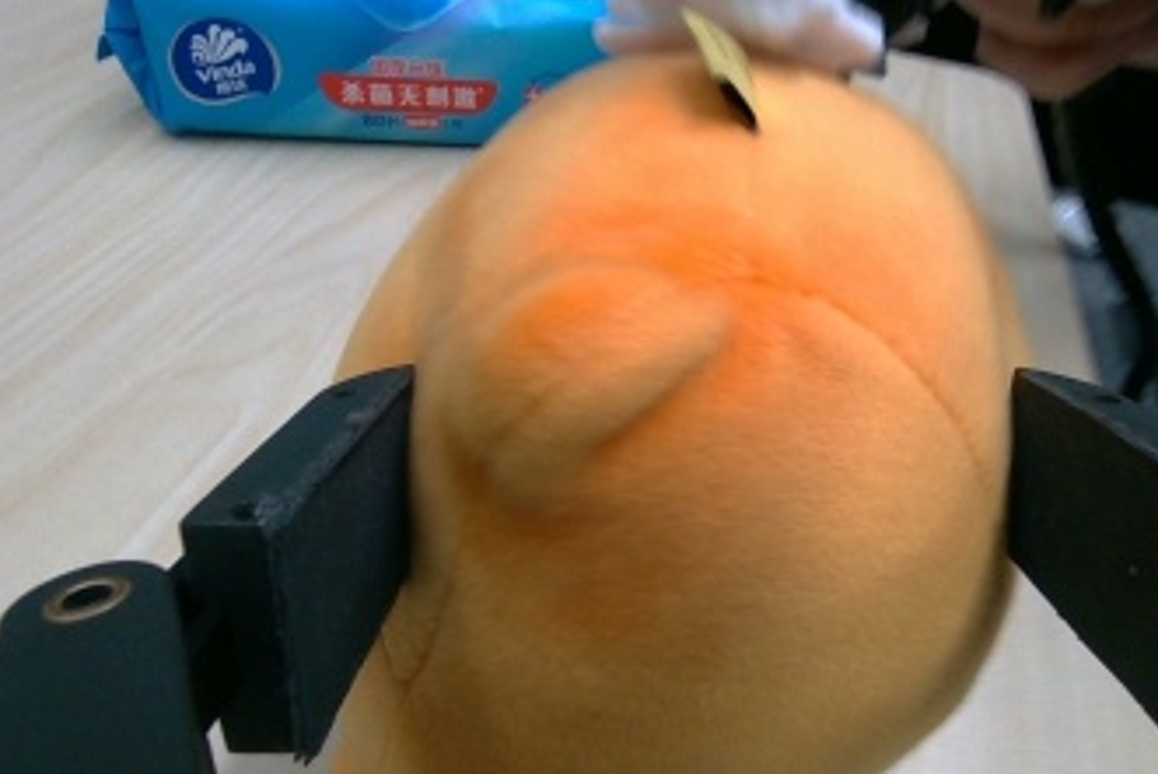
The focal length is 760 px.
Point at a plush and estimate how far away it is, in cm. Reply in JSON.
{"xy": [690, 432], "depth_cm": 7.2}
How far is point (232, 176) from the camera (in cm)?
26.5
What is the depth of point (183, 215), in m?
0.247
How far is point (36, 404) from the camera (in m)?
0.188
